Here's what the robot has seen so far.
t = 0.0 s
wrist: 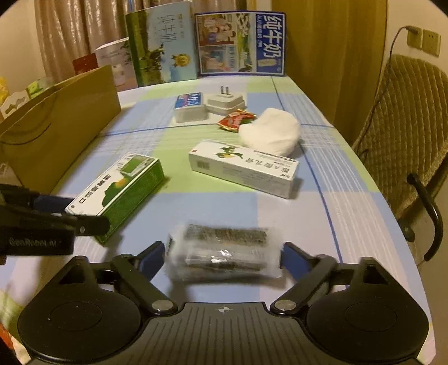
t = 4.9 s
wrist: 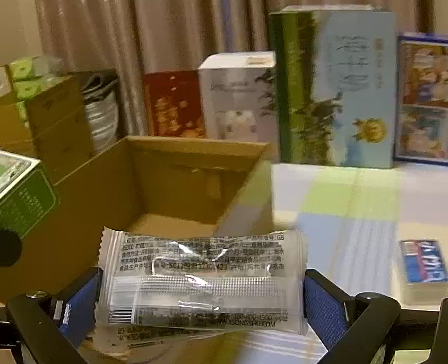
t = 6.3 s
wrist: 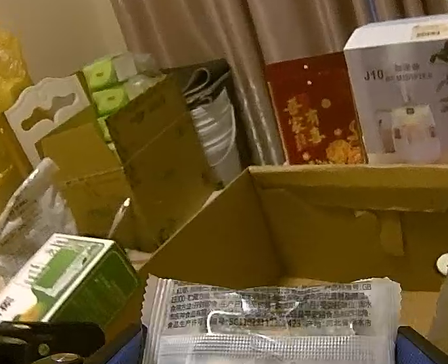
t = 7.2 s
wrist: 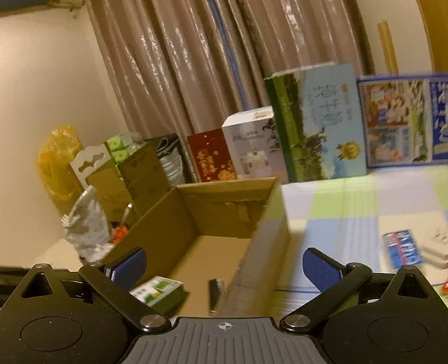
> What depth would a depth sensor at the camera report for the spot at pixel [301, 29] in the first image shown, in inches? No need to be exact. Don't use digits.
Twenty-one inches
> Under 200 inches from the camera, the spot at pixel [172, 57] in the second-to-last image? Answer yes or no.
Yes
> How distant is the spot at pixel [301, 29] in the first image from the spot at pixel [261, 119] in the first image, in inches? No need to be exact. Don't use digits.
Twenty-three inches
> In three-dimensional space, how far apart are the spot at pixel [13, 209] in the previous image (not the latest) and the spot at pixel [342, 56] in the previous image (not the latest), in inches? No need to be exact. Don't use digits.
Thirty-three inches
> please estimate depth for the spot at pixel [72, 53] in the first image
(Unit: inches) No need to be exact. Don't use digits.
Forty-four inches
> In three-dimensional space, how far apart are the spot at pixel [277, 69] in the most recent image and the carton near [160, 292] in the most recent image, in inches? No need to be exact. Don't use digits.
Fifty-four inches
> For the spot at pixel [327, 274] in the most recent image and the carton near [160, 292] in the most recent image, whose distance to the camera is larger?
The carton near [160, 292] in the most recent image
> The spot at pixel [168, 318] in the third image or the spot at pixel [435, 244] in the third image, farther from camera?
The spot at pixel [435, 244] in the third image
